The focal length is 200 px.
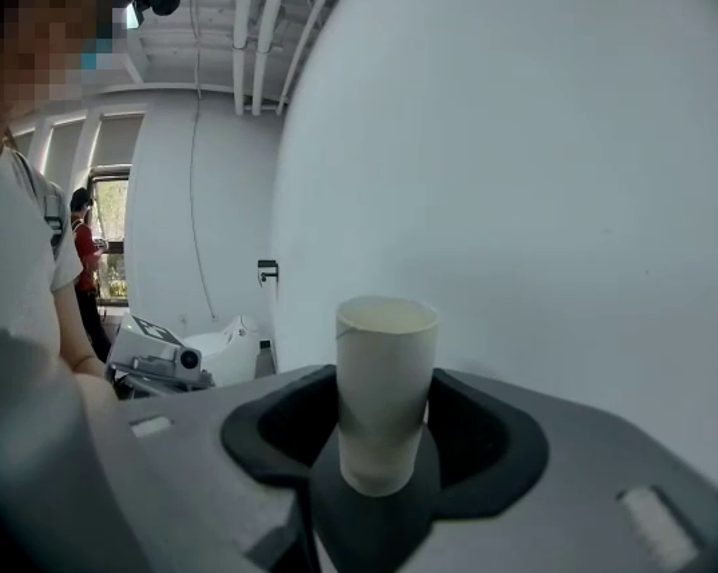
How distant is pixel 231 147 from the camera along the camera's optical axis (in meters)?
1.717

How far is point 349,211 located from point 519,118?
235 millimetres

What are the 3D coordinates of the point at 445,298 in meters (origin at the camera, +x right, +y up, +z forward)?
(0.065, -0.010, 0.143)

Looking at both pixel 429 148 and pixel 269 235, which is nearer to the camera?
pixel 429 148

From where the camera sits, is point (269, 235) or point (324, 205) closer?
point (324, 205)

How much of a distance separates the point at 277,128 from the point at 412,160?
2.544m

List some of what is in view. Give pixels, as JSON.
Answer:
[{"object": "tube", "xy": [387, 388]}]

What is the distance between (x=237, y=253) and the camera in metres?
1.986

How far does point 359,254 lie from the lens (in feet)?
0.859

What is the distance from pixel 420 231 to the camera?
6.35 inches

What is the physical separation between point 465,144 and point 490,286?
4.01 inches

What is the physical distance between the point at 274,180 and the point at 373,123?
84.58 inches

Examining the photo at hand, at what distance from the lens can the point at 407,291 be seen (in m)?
0.182

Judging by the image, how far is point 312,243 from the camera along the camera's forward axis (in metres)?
0.470

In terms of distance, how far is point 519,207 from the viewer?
0.288ft

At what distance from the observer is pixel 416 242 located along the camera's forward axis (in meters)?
0.167

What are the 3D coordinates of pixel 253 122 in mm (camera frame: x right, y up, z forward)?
(-1222, 1766, 1720)

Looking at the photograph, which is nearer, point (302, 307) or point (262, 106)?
point (302, 307)
